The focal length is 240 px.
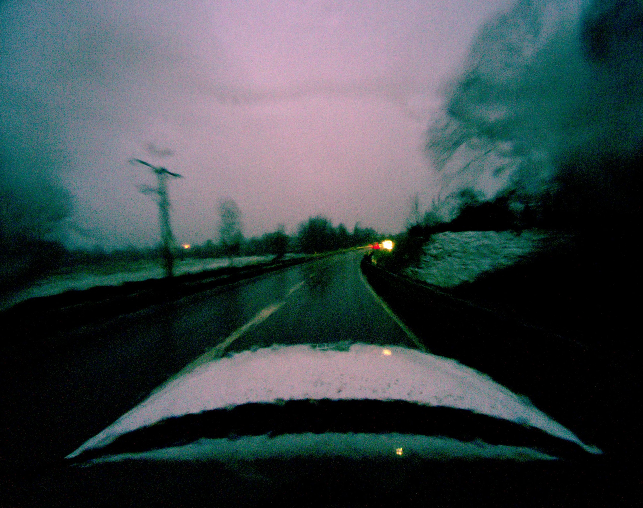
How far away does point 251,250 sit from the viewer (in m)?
16.9

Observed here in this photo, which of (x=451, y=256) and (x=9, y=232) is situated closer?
(x=9, y=232)

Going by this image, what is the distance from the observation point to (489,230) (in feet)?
77.4

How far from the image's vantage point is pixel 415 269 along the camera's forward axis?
23710 millimetres

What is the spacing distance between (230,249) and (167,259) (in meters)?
4.85

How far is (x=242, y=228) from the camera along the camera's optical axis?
22283 millimetres

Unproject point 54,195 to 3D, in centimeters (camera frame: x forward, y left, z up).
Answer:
(904, 1019, 213)

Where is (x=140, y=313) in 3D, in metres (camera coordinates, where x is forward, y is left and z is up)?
(6.40, 4.95, -1.61)

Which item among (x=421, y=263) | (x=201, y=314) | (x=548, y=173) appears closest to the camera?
(x=201, y=314)

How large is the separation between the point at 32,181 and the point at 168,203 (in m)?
12.3

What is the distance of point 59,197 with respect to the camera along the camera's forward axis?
877cm

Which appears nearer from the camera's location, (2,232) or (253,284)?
(2,232)

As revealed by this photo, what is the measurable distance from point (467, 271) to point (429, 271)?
3.03 m

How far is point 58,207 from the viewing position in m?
9.05

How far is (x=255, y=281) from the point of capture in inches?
671

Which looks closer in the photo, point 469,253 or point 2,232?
point 2,232

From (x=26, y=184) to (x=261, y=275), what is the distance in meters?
10.8

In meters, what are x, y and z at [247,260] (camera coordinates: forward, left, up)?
(16.79, 5.45, -0.54)

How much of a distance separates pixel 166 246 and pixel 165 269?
1.82 meters

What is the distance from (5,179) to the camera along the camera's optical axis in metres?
7.02

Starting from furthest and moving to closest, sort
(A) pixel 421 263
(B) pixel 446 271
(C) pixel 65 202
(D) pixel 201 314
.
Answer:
(A) pixel 421 263, (B) pixel 446 271, (C) pixel 65 202, (D) pixel 201 314

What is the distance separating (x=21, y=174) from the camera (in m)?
7.19

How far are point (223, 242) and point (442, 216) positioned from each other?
28913 mm
